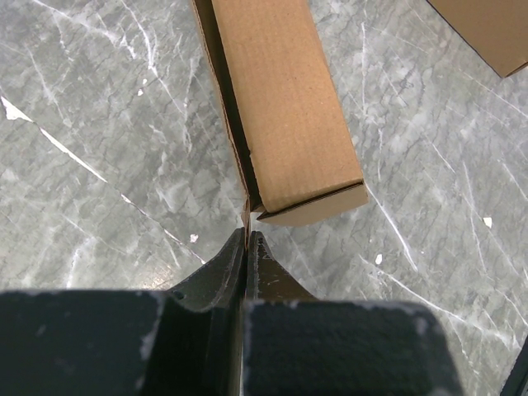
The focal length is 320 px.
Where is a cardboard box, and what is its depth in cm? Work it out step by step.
Location: (301, 176)
Edge pixels: (224, 119), (334, 89)
Span in pixels = √((334 − 224)² + (119 − 89)²) = 114 px
Actual span ≈ 5.4 cm
Depth = focal length × actual span ÷ span in pixels = 320 × 5.4 ÷ 114 = 15.2 cm
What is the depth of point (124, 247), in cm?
22.6
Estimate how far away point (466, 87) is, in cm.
29.8
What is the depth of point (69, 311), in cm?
3.2
